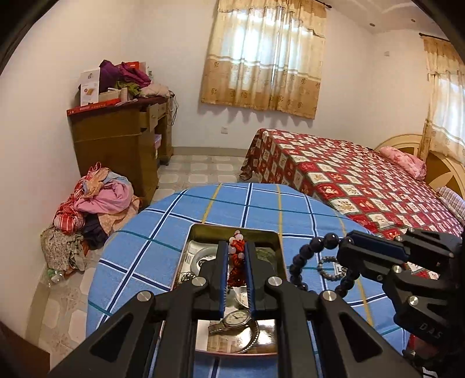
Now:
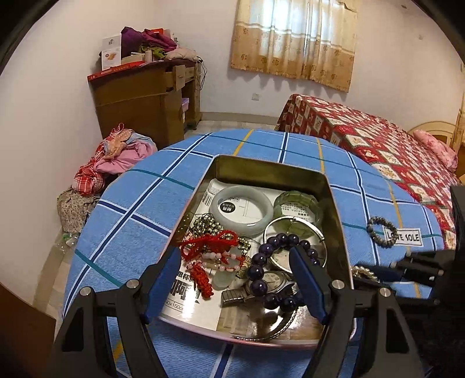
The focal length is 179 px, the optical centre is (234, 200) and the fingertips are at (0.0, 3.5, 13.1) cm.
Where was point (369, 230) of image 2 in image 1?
[319, 269]
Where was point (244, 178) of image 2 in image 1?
[215, 237]
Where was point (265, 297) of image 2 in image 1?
[237, 327]
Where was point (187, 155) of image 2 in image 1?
[167, 217]
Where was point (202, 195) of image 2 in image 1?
[184, 255]
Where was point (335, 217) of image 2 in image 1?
[284, 268]
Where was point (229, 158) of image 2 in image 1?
[202, 225]
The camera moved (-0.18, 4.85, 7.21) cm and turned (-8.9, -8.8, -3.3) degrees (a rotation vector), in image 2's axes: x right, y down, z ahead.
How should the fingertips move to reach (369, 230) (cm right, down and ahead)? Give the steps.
Match in image 1: (319, 269)
Lens distortion: too large to triangulate
Depth by eye ~ 19.7 cm
Right of the camera ~ 19.0 cm
Down from the camera ~ 4.3 cm
Offset = (right, down, depth) - fingertips = (19.0, 4.3, 19.7) - (0.0, 3.5, 13.1) = (19.0, 0.8, 6.6) cm
Between the fingers? no
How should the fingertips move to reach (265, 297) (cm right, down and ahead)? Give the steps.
Match in image 1: (237, 327)
Lens distortion: too large to triangulate
Depth by eye ~ 11.5 cm
Right of the camera ~ 2.2 cm
Down from the camera ~ 7.0 cm
Offset = (right, down, depth) - fingertips = (2.2, 7.0, 11.5) - (0.0, 3.5, 13.1) = (2.2, 3.5, -1.6) cm
Between the fingers? no
